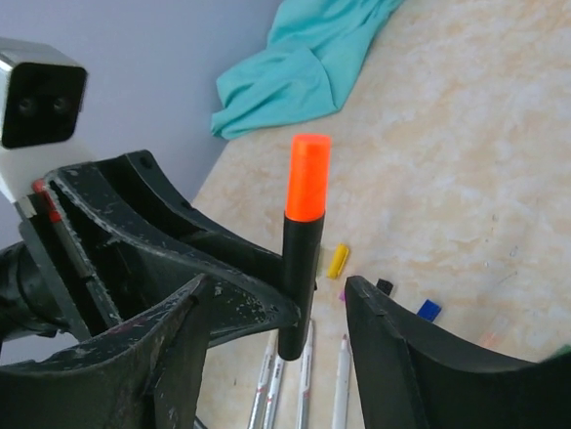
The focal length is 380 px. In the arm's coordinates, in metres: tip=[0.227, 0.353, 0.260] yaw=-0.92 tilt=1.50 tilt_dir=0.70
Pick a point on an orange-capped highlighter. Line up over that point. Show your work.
Orange-capped highlighter: pixel (305, 213)
Going straight down, the gripper lands at: (451, 399)
Error right in the picture ≈ 0.014 m (measured parallel to the ground, though from here the point appears left of the landing spot)
Error up in the picture ≈ 0.027 m
Picture right, in the arm's axes = (cos(yaw), sin(yaw)) = (cos(-0.92), sin(-0.92)) = (0.606, -0.796)
Picture up, in the arm's axes = (-sin(yaw), cos(yaw)) = (0.796, 0.606)
Move = error right * picture right + error up * picture up = 0.014 * (0.606, -0.796) + 0.027 * (0.796, 0.606) = (0.030, 0.005) m
New position = tip + move = (0.227, 0.353) + (0.030, 0.005) = (0.257, 0.358) m
Distance to move = sqrt(0.030^2 + 0.005^2) = 0.030 m
Lined up already (within 0.02 m)? 0.030 >= 0.02, so no
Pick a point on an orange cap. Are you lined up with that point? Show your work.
Orange cap: pixel (311, 148)
Going straight down, the gripper lands at: (451, 399)
Error right in the picture ≈ 0.028 m (measured parallel to the ground, though from here the point appears left of the landing spot)
Error up in the picture ≈ 0.043 m
Picture right, in the arm's axes = (cos(yaw), sin(yaw)) = (cos(-0.92), sin(-0.92)) = (0.606, -0.796)
Picture up, in the arm's axes = (-sin(yaw), cos(yaw)) = (0.796, 0.606)
Move = error right * picture right + error up * picture up = 0.028 * (0.606, -0.796) + 0.043 * (0.796, 0.606) = (0.051, 0.004) m
New position = tip + move = (0.227, 0.353) + (0.051, 0.004) = (0.278, 0.357) m
Distance to move = sqrt(0.051^2 + 0.004^2) = 0.051 m
Lined up (within 0.02 m)? 0.051 >= 0.02, so no
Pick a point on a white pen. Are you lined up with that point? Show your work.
White pen: pixel (267, 360)
Going straight down, the gripper lands at: (451, 399)
Error right in the picture ≈ -0.185 m
Error up in the picture ≈ 0.062 m
Picture right, in the arm's axes = (cos(yaw), sin(yaw)) = (cos(-0.92), sin(-0.92)) = (0.606, -0.796)
Picture up, in the arm's axes = (-sin(yaw), cos(yaw)) = (0.796, 0.606)
Move = error right * picture right + error up * picture up = -0.185 * (0.606, -0.796) + 0.062 * (0.796, 0.606) = (-0.063, 0.185) m
New position = tip + move = (0.227, 0.353) + (-0.063, 0.185) = (0.164, 0.538) m
Distance to move = sqrt((-0.063)^2 + 0.185^2) = 0.195 m
Lined up (within 0.02 m)? 0.195 >= 0.02, so no
